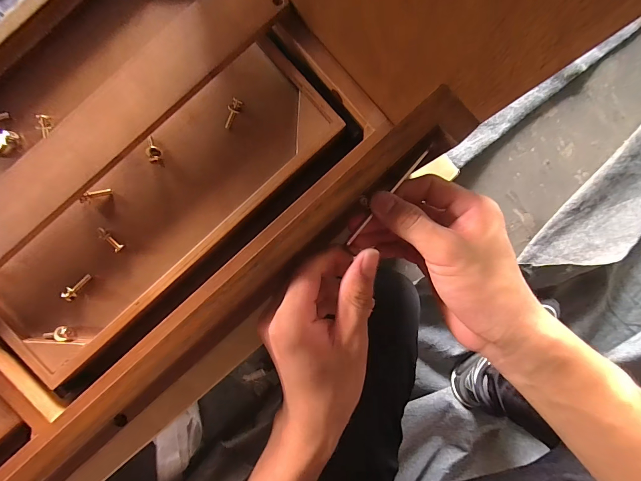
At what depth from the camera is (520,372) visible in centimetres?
21.7

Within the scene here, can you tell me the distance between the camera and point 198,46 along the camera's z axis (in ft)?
1.043

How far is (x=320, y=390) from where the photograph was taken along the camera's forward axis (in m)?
0.219

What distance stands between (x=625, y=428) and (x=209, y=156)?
40.5 centimetres

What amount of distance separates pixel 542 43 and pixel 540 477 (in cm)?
41.7

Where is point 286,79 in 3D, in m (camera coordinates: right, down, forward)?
(-0.036, -0.173, 0.339)

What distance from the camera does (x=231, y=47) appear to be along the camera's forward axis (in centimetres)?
32.2

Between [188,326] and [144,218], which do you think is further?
[144,218]

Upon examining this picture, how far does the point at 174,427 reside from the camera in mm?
689

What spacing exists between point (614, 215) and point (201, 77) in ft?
2.904

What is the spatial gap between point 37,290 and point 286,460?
33.1 centimetres

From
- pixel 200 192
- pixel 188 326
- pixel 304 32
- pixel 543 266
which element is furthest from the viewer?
pixel 543 266

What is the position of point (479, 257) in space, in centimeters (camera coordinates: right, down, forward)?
(10.6, 1.1, 21.1)

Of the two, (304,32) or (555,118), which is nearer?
(304,32)

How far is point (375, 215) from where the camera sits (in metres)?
0.248

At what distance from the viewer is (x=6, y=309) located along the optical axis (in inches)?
13.54

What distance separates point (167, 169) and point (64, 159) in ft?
0.307

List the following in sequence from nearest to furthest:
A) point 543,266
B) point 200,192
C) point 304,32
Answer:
point 304,32
point 200,192
point 543,266

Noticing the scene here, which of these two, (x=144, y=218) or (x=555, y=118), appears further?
(x=555, y=118)

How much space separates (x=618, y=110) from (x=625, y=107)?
16 millimetres

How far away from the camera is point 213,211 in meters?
0.362

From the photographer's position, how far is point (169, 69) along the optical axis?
31.3 cm

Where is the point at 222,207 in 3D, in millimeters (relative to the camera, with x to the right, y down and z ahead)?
(-112, -37, 362)
